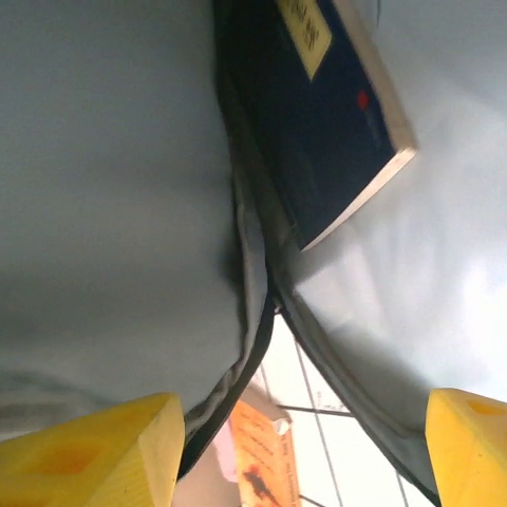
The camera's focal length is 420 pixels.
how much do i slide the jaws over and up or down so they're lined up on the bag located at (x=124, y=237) Just 7.6 centimeters left and 0.0 centimeters up.
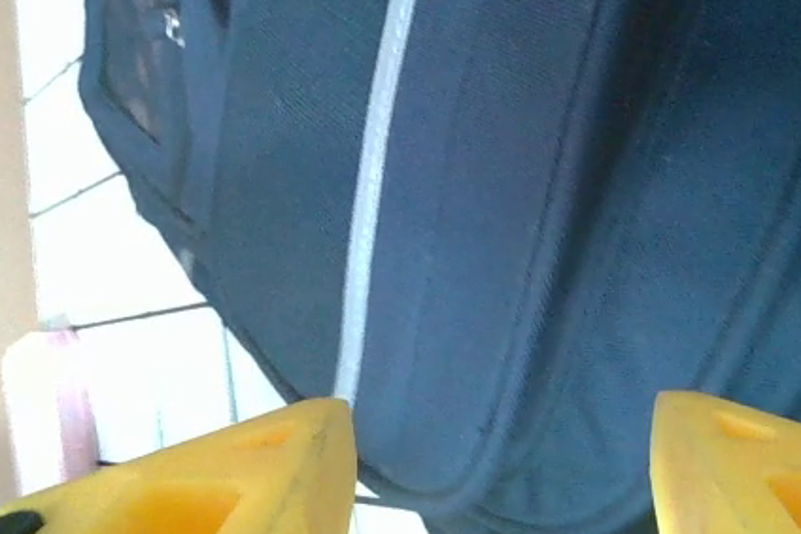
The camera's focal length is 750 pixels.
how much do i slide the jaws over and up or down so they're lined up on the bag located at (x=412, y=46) Just 1.8 centimeters left and 2.1 centimeters up.
